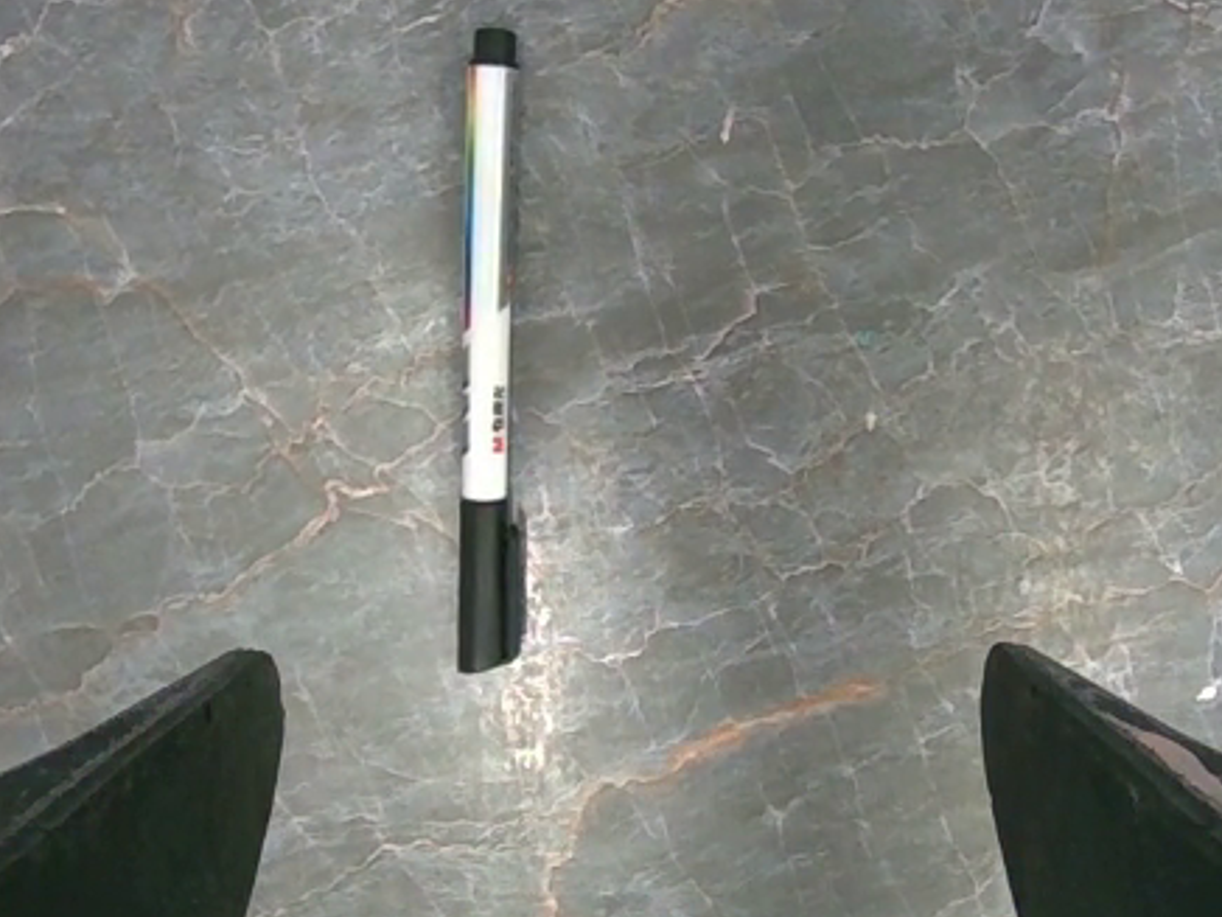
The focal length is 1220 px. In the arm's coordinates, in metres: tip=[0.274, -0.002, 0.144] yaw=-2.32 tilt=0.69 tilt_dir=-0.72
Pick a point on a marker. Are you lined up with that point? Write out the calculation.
Marker: at (489, 354)
Where the gripper would land if lowered straight down: (645, 497)
Error right in the image: about -0.033 m
Error up in the image: about 0.033 m
Image right, in the arm's axes = (cos(yaw), sin(yaw)) = (cos(-2.32), sin(-2.32)) = (-0.681, -0.732)
Image up, in the arm's axes = (-sin(yaw), cos(yaw)) = (0.732, -0.681)
Move = error right * image right + error up * image up = -0.033 * (-0.681, -0.732) + 0.033 * (0.732, -0.681) = (0.047, 0.002) m
Target = tip + move = (0.274, -0.002) + (0.047, 0.002) = (0.321, 0.000) m
Length of the move = sqrt(0.047^2 + 0.002^2) = 0.047 m
Lined up (within 0.02 m)? 0.047 >= 0.02, so no
